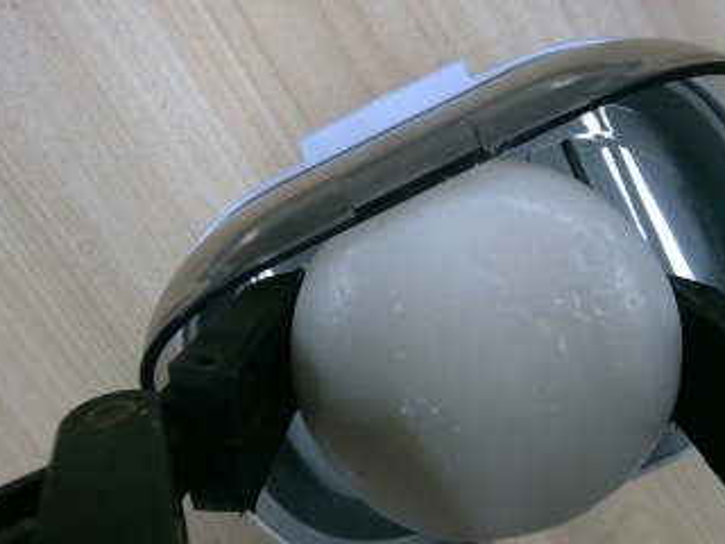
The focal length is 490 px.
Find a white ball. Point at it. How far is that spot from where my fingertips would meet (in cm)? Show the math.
Where the fingertips would meet: pixel (470, 300), depth ≈ 11.2 cm
White ball: pixel (488, 320), depth ≈ 7.2 cm
Ahead = object depth − fingertip depth = 7.2 − 11.2 = -4.0 cm
Right of the fingertips ≈ -0.1 cm
Down from the fingertips ≈ 0.1 cm
Distance = √(ahead² + right² + down²) = √((-4.0)² + (-0.1)² + 0.1²) = 4.0 cm
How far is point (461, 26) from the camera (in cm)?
13.1
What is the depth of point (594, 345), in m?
0.074
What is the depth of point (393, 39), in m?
0.131
